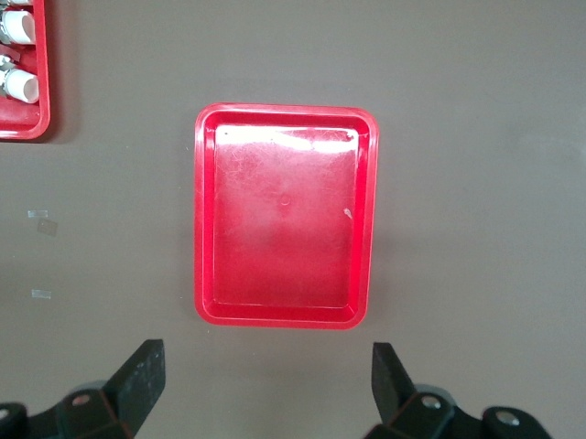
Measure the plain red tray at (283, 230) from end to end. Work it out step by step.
True size ~ 32.9 cm
Opposite edges: (280, 326), (287, 106)
Size in pixels = sqrt((287 - 280)**2 + (326 - 106)**2) = 220 px
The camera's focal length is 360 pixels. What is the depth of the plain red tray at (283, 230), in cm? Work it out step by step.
Depth = focal length * true size / size in pixels = 360 * 32.9 / 220 = 53.8 cm
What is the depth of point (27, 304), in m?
0.57
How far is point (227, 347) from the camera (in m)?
0.58
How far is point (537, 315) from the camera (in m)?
0.57
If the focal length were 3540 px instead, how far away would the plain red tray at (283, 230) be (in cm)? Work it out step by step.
Depth = focal length * true size / size in pixels = 3540 * 32.9 / 220 = 529.4 cm
